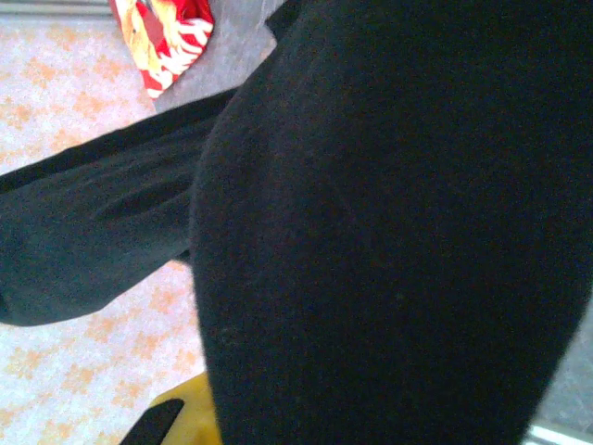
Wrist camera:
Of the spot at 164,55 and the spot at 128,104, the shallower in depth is the spot at 164,55.
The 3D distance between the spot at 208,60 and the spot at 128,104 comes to 14.3in.
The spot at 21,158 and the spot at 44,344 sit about 13.2in from each other.
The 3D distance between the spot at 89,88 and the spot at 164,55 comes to 12.6in.
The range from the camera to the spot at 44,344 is 25.0in.
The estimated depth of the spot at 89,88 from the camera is 28.7in.
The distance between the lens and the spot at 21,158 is 25.5in.
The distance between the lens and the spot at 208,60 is 19.6in.
